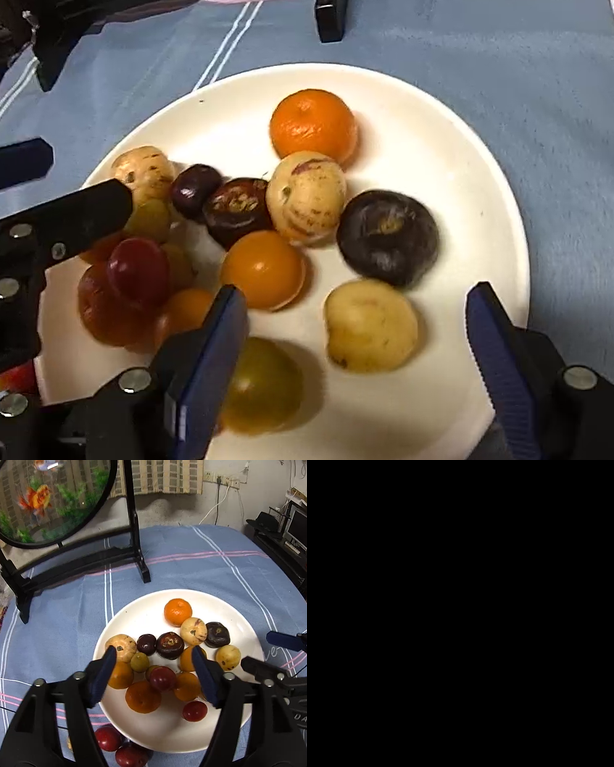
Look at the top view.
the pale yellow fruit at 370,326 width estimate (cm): 3.7
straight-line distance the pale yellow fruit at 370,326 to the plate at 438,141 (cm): 9.9
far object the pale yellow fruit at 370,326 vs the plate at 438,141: plate
